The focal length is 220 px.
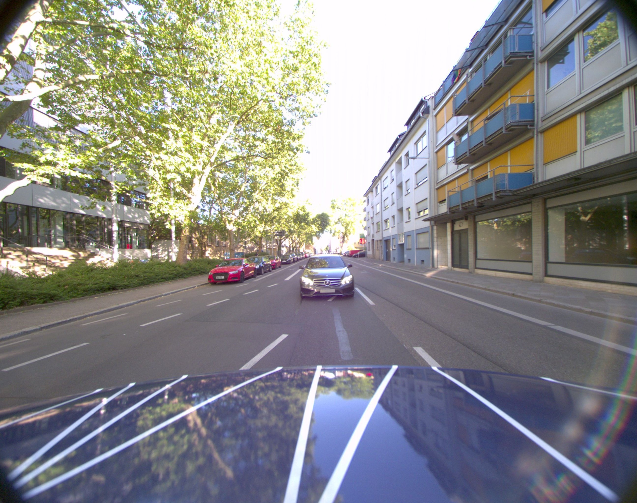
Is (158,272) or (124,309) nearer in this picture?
(124,309)

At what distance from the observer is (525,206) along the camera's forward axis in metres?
9.55

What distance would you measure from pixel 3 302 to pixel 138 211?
24500 mm

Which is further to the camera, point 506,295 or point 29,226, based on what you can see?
point 29,226

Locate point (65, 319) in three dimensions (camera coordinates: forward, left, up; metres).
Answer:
(6.24, 7.10, -1.84)

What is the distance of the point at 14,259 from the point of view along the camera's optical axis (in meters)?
12.0

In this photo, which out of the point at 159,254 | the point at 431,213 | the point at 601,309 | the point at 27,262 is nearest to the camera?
the point at 601,309

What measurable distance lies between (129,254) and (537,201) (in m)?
33.9

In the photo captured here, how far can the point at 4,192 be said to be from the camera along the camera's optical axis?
260 inches

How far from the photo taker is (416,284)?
11.3 m

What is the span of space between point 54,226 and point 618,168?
1303 inches

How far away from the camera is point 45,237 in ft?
53.2

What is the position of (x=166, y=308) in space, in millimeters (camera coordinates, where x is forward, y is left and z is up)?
(7492, 5142, -1835)

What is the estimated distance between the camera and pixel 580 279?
767cm

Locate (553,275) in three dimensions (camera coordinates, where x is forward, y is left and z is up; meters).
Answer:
(8.50, -8.90, -0.81)

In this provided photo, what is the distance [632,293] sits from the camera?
6.34 m

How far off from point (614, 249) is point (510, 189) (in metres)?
10.0

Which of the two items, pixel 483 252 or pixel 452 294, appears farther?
pixel 483 252

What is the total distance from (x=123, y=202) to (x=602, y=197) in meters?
35.3

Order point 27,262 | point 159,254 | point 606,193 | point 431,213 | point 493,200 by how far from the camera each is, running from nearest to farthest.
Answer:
point 606,193 < point 493,200 < point 27,262 < point 431,213 < point 159,254

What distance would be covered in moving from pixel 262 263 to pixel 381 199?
73.2 feet

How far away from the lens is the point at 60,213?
19278 millimetres

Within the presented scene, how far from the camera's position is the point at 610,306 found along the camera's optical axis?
5.88 metres
